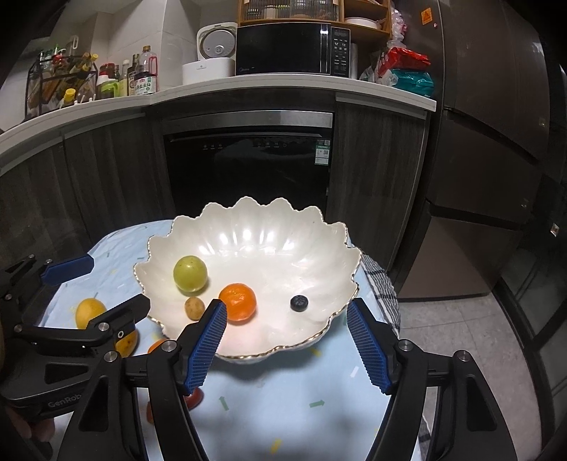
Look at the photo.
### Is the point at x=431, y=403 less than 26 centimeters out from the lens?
No.

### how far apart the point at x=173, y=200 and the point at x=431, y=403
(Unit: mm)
They're about 1233 millimeters apart.

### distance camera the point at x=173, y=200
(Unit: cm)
That's 77.6 centimeters.

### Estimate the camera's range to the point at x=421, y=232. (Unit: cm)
About 66.8 centimeters.

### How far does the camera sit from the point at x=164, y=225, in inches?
Approximately 16.7 inches.

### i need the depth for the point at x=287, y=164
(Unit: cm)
Around 67.9 centimeters.

